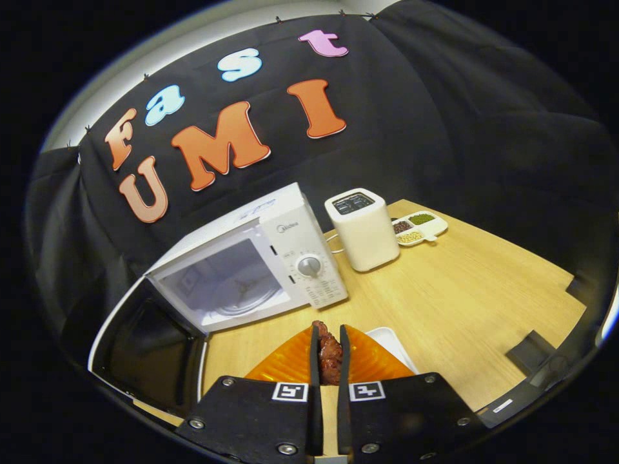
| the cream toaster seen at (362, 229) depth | 16 inches. |
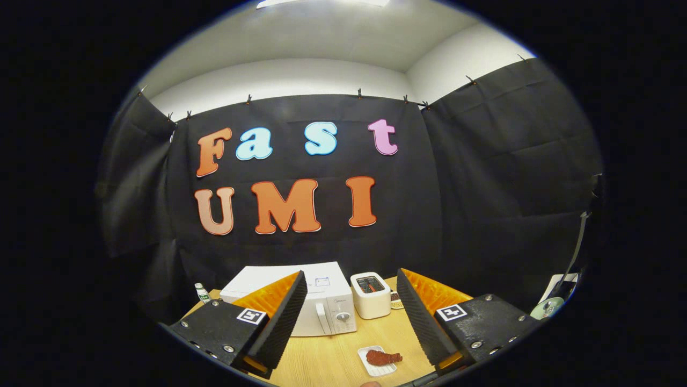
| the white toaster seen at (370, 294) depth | 19 inches. |
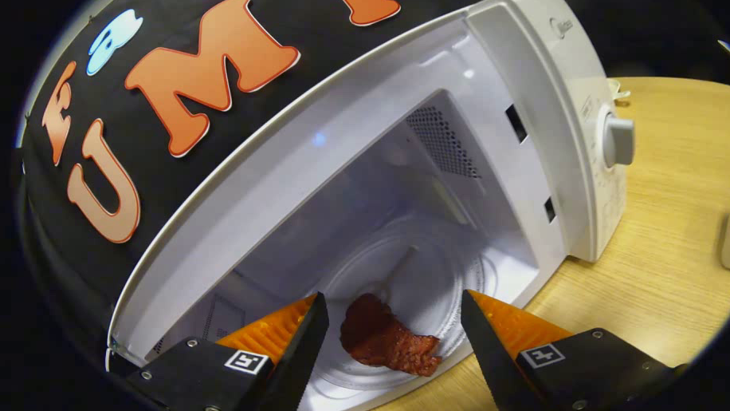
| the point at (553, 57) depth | 3 inches. |
